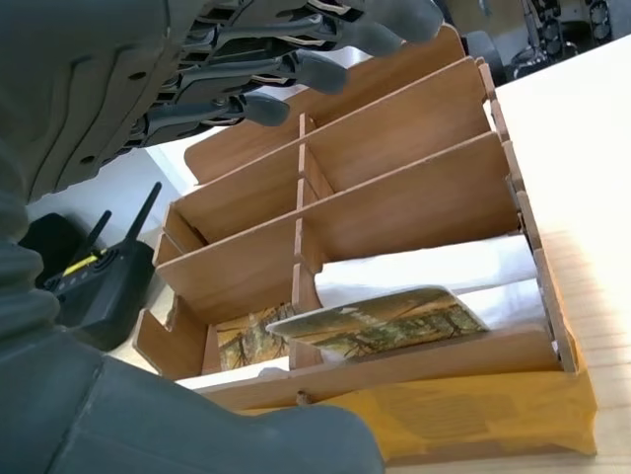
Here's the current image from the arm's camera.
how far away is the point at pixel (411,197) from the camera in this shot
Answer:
Roughly 7.8 in.
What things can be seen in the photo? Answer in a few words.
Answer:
Divided brown organiser, forest-printed cards, white packets, robot hand, black device with antennas
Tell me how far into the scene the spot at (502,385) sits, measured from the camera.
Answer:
Roughly 5.8 in.
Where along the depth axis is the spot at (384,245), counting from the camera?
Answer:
Roughly 8.5 in.
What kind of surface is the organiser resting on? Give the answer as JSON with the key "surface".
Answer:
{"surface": "light wood-grain tabletop"}
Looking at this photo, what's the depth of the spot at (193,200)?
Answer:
Roughly 10.7 in.
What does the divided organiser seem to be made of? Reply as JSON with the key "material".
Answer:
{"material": "wood or fibreboard"}
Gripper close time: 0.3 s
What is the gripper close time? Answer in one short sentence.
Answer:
The gripper close time is 0.3 s.
